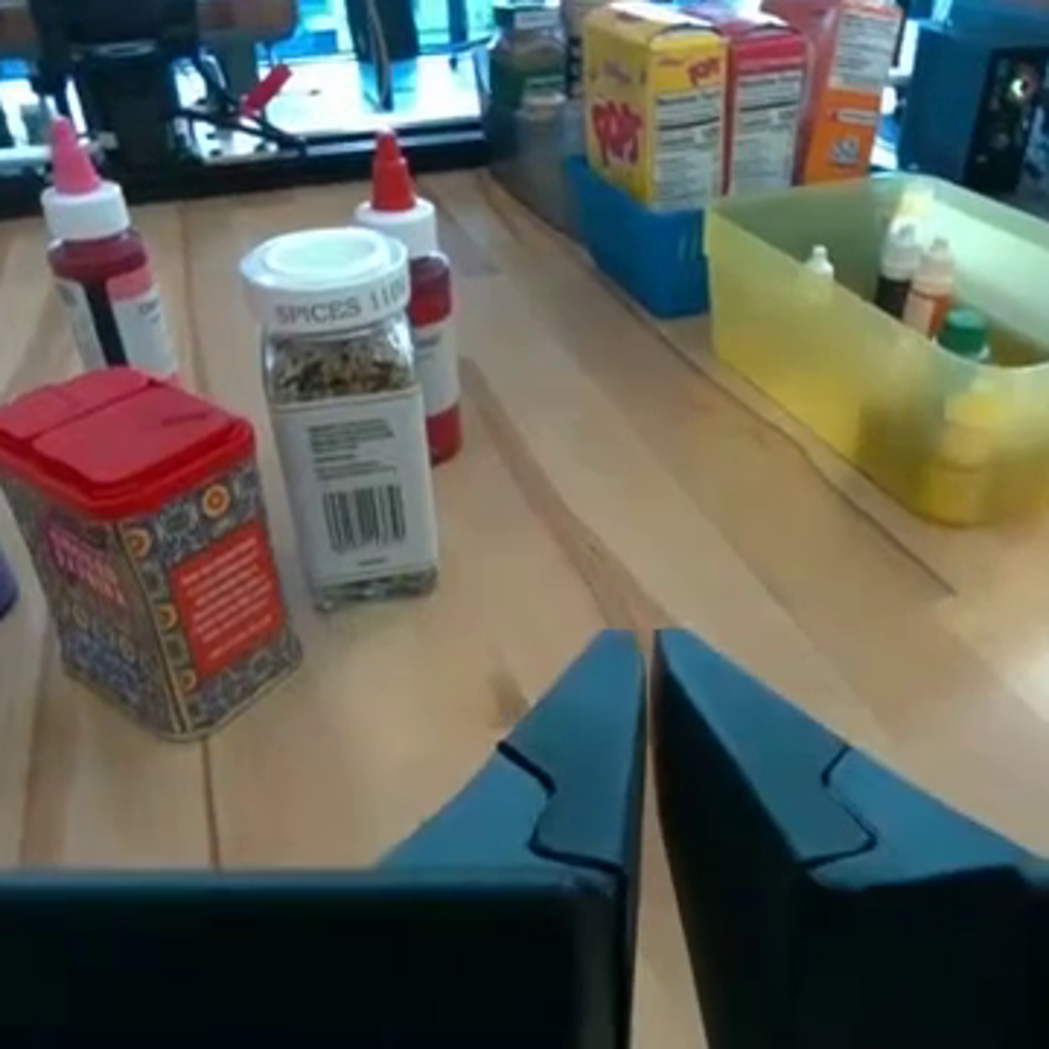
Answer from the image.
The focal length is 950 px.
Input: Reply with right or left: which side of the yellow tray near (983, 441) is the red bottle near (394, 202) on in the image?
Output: left
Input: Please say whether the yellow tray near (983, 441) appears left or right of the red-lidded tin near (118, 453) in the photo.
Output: right
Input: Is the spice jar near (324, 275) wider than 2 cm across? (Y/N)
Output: Y
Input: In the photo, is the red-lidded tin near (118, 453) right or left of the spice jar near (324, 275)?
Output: left
